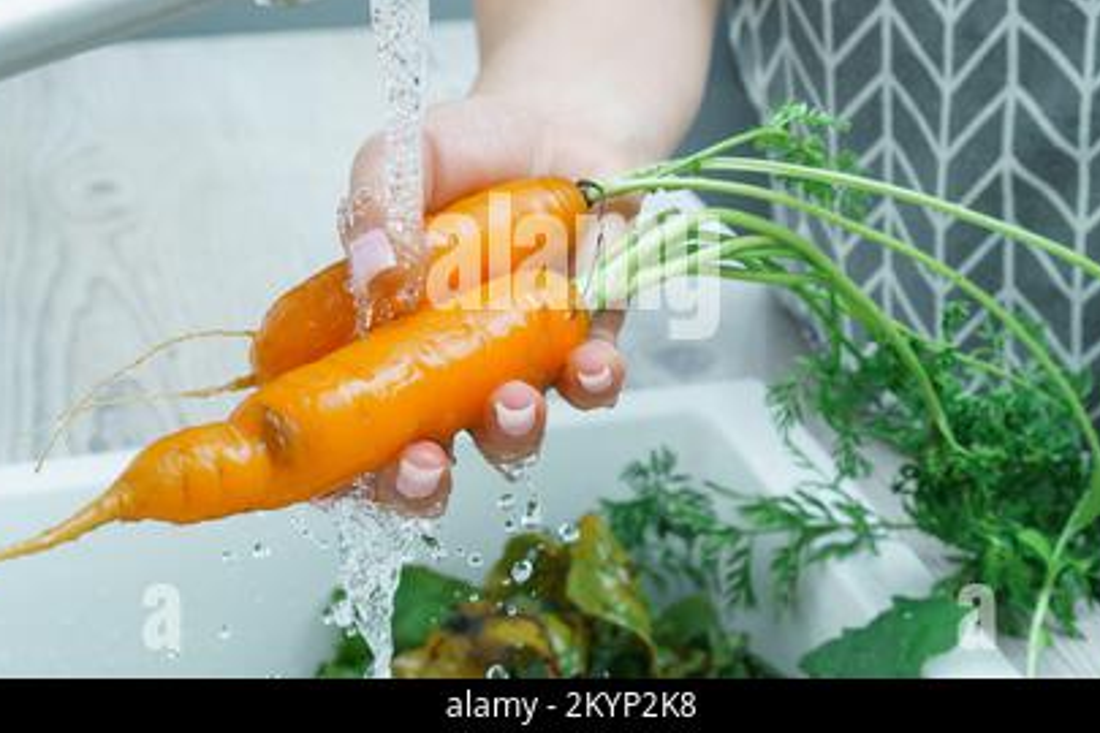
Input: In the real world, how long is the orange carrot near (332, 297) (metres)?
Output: I'd guess 0.180m.
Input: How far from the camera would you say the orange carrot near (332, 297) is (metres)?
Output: I'd estimate 0.785m.
